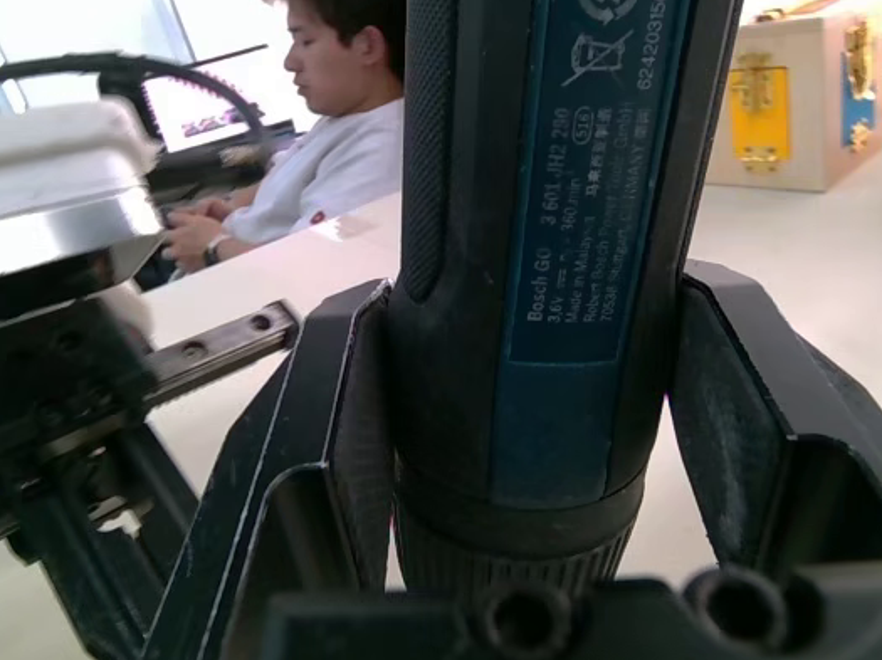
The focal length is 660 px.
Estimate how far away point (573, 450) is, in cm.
8.3
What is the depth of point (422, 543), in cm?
9.6
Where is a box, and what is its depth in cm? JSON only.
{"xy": [805, 104], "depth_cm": 48.6}
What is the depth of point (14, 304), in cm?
12.1
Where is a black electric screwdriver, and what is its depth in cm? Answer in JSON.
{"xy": [573, 2], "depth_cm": 6.1}
